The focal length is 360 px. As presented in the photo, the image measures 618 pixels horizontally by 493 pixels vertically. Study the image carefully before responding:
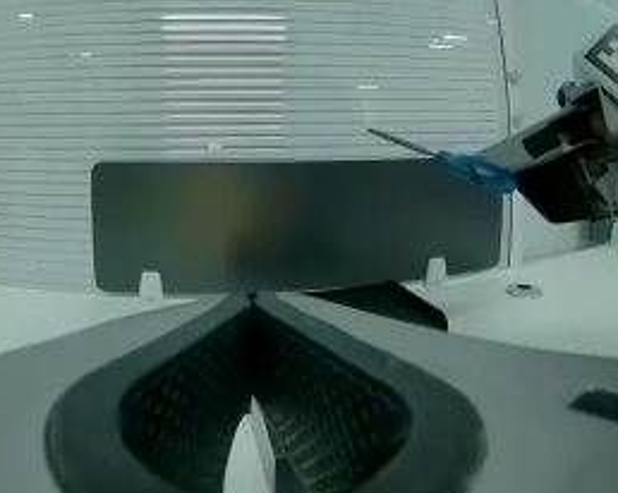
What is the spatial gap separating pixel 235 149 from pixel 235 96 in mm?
99

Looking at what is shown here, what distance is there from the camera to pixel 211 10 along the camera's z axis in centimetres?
55.2

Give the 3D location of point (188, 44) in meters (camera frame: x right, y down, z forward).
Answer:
(-0.218, -0.362, 0.560)

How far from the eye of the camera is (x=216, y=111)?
1.989 ft

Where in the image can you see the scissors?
(439, 156)

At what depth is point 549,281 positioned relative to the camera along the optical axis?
28.51 inches

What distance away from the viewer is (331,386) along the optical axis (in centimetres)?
8.7

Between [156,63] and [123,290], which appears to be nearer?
[156,63]

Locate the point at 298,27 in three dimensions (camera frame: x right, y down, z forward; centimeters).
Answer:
(-0.9, -40.9, 59.9)

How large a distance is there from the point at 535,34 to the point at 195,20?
0.789m

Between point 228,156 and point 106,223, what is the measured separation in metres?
0.252

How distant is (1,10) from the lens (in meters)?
0.443

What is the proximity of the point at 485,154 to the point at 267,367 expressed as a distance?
28.4 centimetres

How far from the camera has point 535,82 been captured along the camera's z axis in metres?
0.738

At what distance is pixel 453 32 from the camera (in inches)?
26.32

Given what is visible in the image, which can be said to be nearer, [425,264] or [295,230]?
[295,230]

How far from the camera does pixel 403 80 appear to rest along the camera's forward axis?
67.3 cm

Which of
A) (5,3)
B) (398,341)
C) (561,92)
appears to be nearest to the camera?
(398,341)
